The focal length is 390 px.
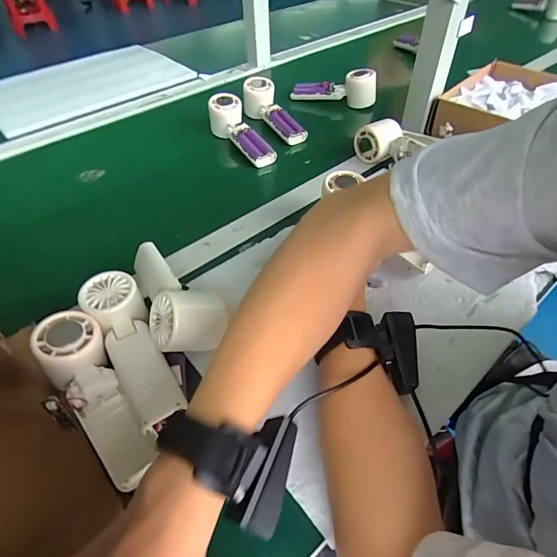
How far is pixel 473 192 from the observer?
9.24 inches

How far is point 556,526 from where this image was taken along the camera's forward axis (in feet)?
0.919

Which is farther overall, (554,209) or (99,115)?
(99,115)

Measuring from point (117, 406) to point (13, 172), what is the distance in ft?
1.614

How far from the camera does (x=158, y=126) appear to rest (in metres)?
0.738

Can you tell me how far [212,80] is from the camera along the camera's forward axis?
0.849 meters

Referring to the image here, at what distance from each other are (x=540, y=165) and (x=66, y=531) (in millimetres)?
422

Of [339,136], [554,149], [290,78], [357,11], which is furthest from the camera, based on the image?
[357,11]

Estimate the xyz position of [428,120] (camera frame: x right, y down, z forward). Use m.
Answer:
(0.248, -0.261, 0.639)

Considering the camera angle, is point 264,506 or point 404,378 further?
point 404,378

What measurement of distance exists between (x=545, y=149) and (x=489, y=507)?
0.378 metres

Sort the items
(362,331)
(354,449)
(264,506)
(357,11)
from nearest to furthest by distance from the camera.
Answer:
(264,506) → (354,449) → (362,331) → (357,11)

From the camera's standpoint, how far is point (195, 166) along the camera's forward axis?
704mm

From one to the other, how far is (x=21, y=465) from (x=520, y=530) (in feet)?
1.477

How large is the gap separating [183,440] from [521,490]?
1.139ft

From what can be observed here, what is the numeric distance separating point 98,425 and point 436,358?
12.03 inches

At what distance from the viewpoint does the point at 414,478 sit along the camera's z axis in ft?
0.858

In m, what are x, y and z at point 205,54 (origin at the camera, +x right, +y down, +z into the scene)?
(-0.217, -0.661, 1.140)

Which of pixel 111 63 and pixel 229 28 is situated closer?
pixel 111 63

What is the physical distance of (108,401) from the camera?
0.340 m

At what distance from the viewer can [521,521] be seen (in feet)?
1.179

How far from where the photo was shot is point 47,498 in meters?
0.319

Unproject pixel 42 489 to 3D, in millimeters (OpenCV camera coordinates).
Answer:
(-196, 175, 321)
